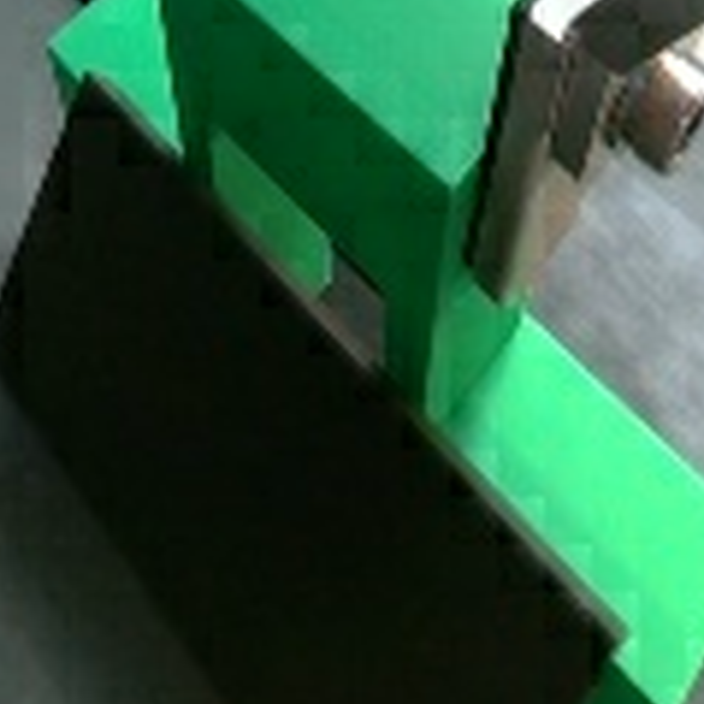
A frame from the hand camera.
Euclidean distance the surface at [215, 340] to the surface at [659, 405]:
10.5 inches
Euclidean distance the surface at [553, 186] to the surface at [340, 517]:
2.0 inches
Euclidean distance the surface at [618, 464] to the surface at [127, 251]:
3.7 inches
sensor-to-surface at [553, 186] distance:
4.8 inches
closer to camera (the surface at [618, 464] vs the surface at [340, 517]):
the surface at [340, 517]
